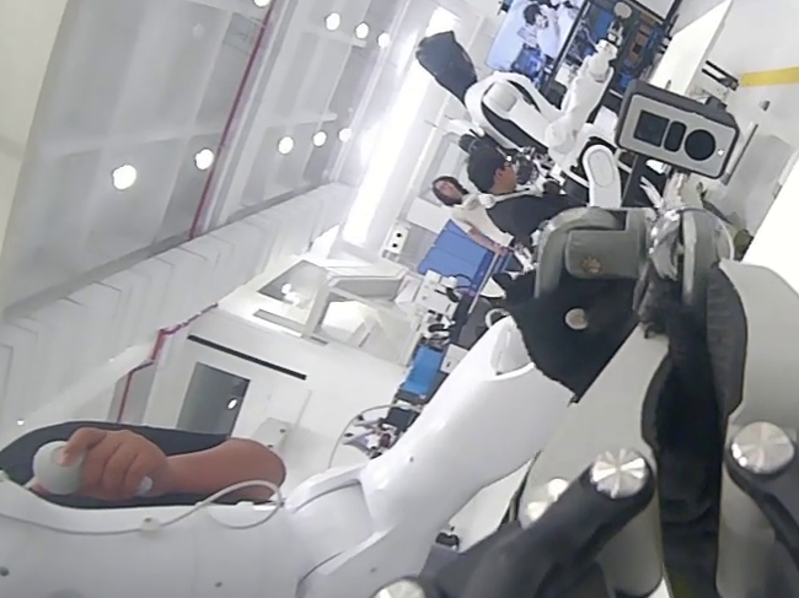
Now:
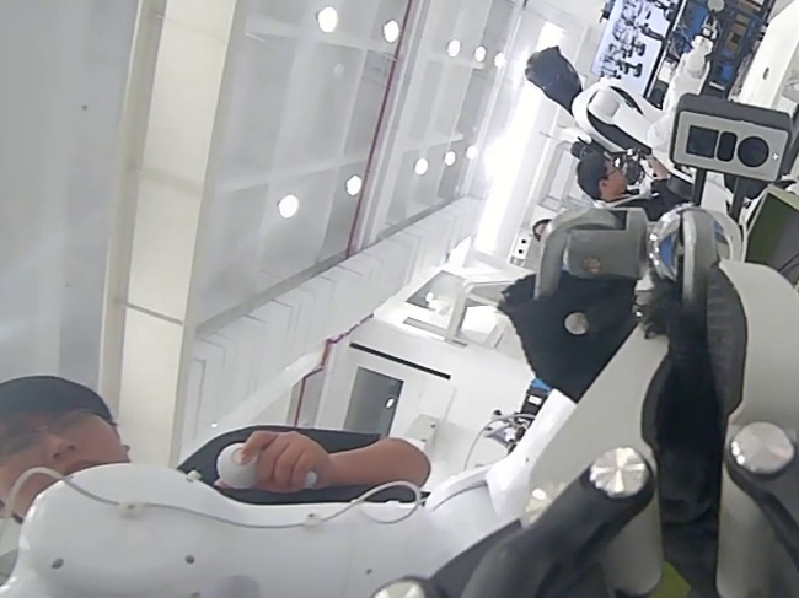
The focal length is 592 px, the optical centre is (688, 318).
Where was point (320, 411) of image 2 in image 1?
[148, 410]
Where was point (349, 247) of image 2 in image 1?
[194, 227]
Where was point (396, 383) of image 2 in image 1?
[241, 382]
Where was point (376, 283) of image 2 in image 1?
[224, 269]
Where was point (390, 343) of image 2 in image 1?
[236, 336]
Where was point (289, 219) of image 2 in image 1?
[124, 191]
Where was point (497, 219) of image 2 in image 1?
[370, 208]
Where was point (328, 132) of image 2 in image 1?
[180, 97]
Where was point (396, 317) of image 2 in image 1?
[245, 308]
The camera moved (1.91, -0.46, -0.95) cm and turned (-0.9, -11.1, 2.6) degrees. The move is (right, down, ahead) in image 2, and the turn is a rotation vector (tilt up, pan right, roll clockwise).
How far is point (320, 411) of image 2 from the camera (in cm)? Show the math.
Same point in image 1: (148, 410)
Lens distortion: too large to triangulate
Estimated depth ≈ 550.8 cm
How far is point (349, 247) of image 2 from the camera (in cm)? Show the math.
Same point in image 1: (194, 227)
Lens distortion: too large to triangulate
Estimated depth ≈ 550.6 cm
